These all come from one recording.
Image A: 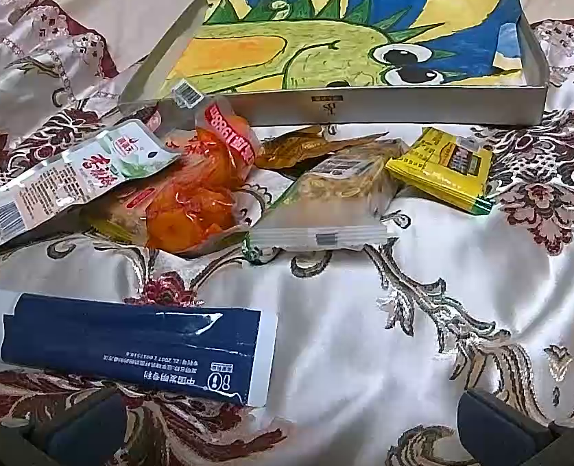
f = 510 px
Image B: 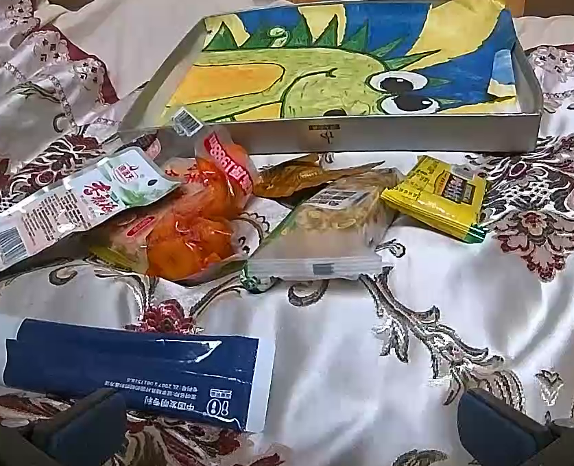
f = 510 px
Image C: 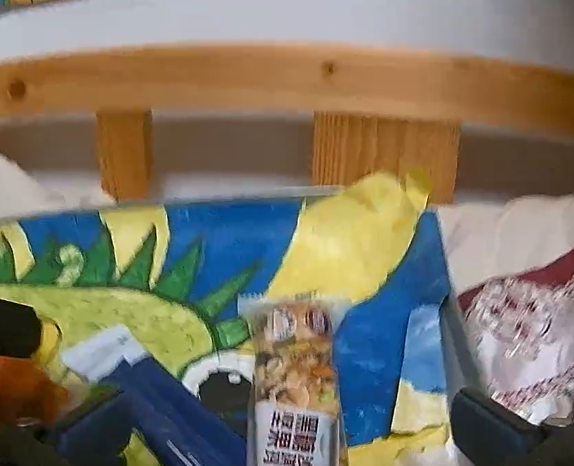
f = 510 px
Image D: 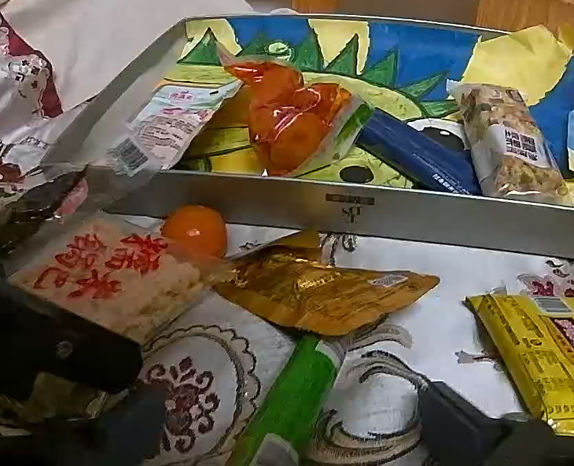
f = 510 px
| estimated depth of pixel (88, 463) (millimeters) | 72 |
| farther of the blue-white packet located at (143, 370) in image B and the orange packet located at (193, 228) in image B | orange packet |
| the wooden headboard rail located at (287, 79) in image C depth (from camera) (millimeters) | 388 |
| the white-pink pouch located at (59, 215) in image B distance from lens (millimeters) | 337 |
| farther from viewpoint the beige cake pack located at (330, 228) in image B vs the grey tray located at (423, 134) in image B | grey tray |
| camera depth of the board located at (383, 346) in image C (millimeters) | 263 |
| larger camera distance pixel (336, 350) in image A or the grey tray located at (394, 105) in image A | grey tray located at (394, 105) in image A |
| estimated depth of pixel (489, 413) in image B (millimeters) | 105 |
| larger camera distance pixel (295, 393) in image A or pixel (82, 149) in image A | pixel (82, 149) in image A |
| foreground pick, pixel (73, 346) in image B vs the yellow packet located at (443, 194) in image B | pixel (73, 346) in image B |
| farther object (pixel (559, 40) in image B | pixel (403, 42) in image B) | pixel (403, 42) in image B |
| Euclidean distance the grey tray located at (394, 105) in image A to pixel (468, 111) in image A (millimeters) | 55 |
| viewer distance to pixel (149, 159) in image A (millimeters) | 354 |
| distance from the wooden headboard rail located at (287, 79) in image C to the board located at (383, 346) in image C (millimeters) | 224 |
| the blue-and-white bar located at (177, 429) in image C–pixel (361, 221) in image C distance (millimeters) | 181 |
